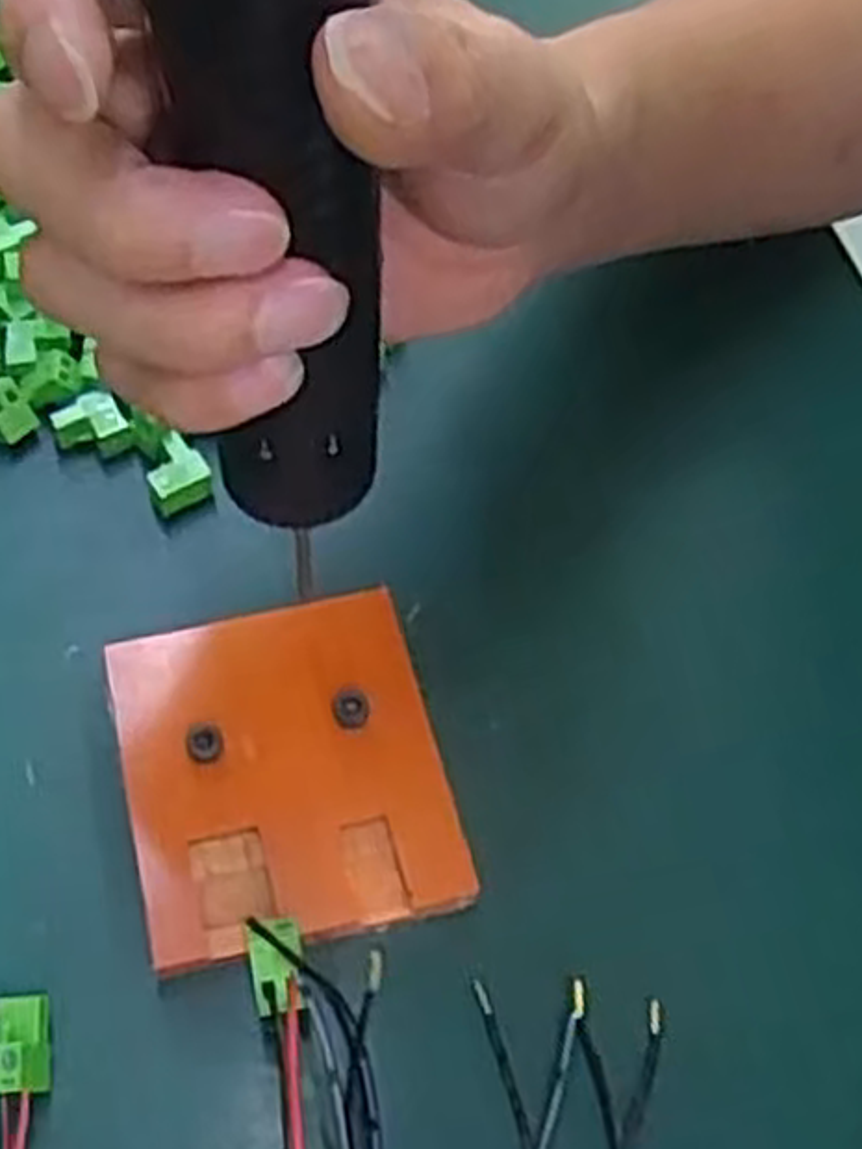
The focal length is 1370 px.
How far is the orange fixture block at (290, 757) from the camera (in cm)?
31.8
